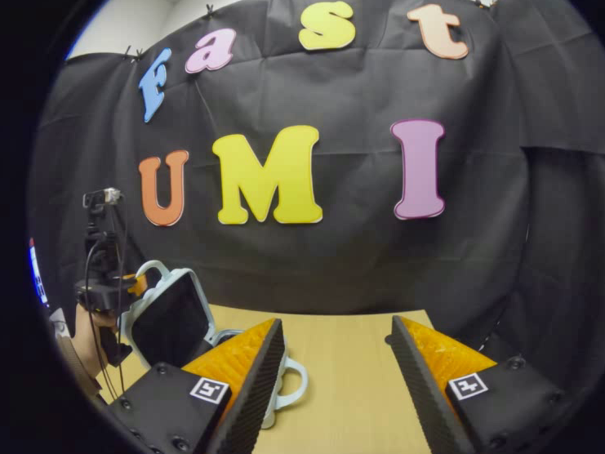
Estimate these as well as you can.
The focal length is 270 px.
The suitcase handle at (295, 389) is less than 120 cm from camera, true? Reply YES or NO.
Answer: YES
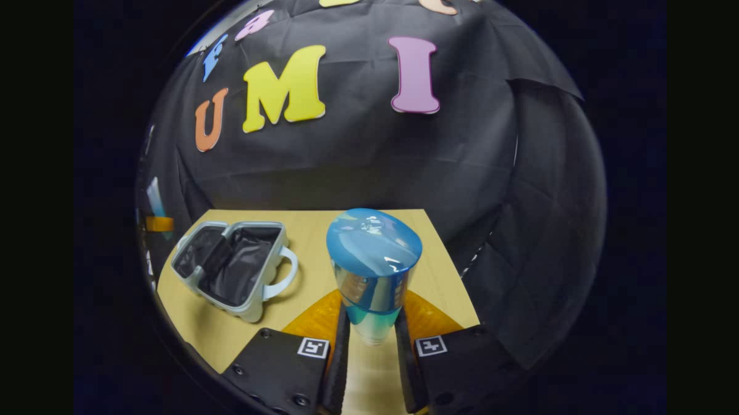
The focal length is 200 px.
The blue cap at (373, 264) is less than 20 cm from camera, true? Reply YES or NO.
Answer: YES
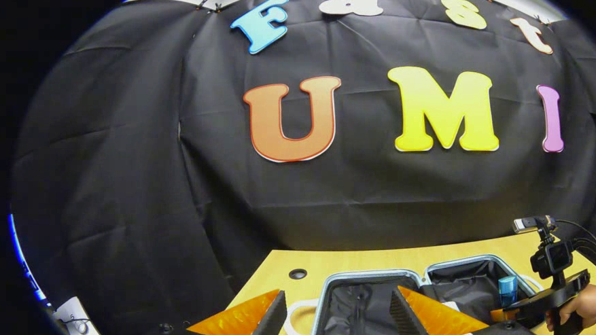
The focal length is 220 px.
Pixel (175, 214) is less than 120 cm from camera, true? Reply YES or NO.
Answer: YES
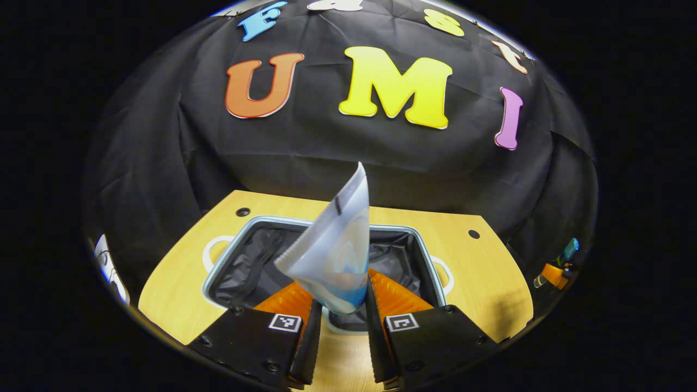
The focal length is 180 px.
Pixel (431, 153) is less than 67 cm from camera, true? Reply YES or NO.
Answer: YES
